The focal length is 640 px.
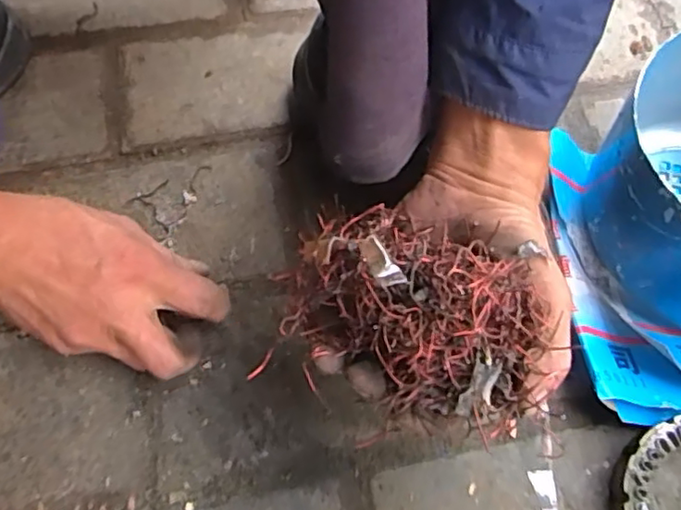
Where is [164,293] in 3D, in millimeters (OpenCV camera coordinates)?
(-102, 22, 381)

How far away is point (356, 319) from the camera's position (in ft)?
0.939

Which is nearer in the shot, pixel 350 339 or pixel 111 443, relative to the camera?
pixel 350 339

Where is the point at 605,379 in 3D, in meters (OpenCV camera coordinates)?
(0.164, 0.077, 0.389)

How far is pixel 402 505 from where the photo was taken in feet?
1.289

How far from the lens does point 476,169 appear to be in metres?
0.328

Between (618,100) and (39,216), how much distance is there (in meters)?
0.465

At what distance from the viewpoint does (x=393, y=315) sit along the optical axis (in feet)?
0.889

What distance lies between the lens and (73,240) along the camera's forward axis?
1.225 ft

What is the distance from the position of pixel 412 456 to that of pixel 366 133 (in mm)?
212

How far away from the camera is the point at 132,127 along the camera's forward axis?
1.676 feet

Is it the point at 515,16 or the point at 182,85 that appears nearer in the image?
the point at 515,16

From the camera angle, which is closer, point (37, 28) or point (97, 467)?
point (97, 467)

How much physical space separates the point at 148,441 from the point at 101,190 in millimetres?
193

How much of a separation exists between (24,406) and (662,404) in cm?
40.2

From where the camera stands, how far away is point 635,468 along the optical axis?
14.81 inches

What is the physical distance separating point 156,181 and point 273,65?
14.2cm

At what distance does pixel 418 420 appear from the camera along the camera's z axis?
11.24 inches

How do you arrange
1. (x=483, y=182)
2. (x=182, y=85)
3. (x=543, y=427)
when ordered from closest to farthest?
(x=483, y=182) → (x=543, y=427) → (x=182, y=85)

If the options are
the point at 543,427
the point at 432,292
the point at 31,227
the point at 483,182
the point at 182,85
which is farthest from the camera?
the point at 182,85

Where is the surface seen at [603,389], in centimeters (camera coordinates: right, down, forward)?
(16.2, 8.2, 38.7)

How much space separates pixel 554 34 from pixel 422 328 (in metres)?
0.151

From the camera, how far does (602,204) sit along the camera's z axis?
0.425 m
